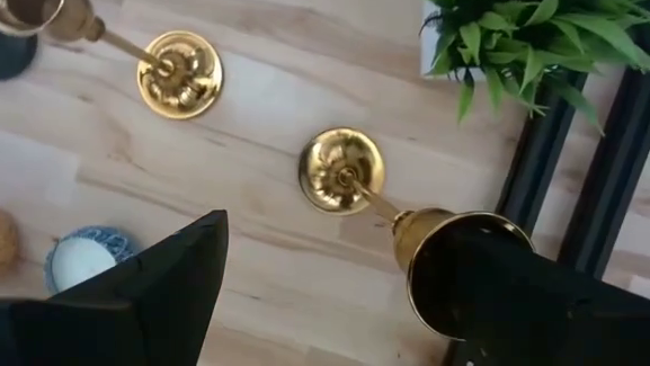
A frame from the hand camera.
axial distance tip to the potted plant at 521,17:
7 centimetres
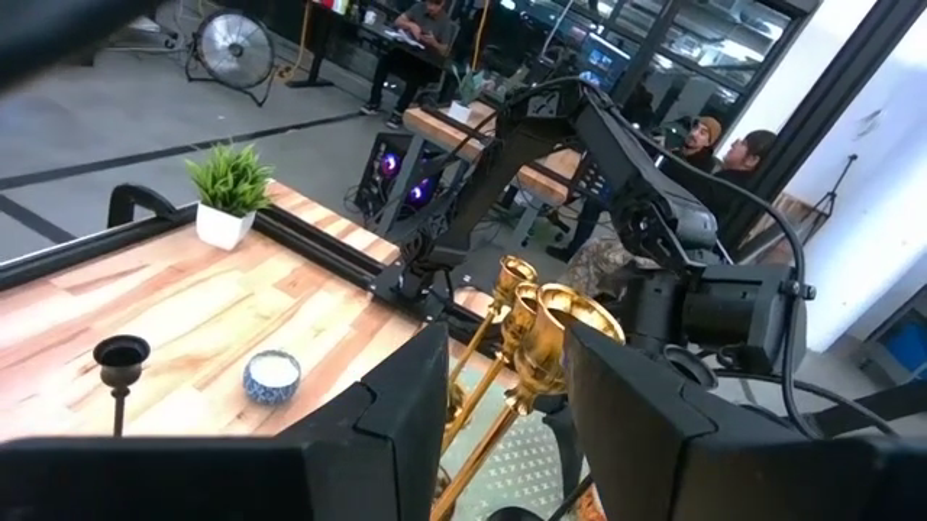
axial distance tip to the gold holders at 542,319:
4 centimetres
